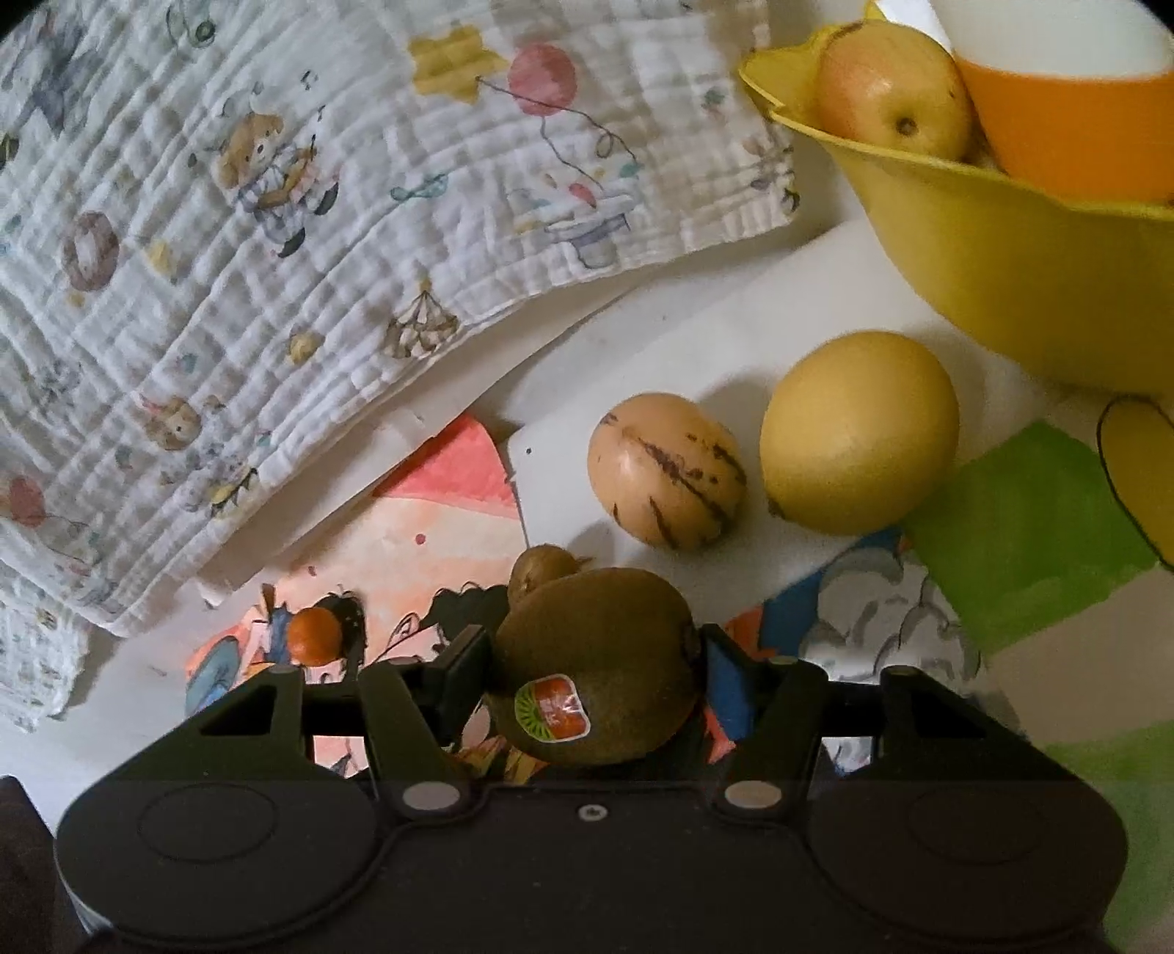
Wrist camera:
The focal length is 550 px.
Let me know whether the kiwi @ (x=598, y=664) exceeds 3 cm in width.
Yes.
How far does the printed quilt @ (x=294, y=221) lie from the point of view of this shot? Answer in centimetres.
15.9 cm.
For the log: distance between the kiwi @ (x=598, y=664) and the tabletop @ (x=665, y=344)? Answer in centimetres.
17.3 cm.
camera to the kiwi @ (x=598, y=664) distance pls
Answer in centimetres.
11.8 cm.
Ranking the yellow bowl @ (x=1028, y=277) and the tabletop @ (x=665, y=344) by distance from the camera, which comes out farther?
The tabletop.
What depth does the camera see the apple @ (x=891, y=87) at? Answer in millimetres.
108 mm.
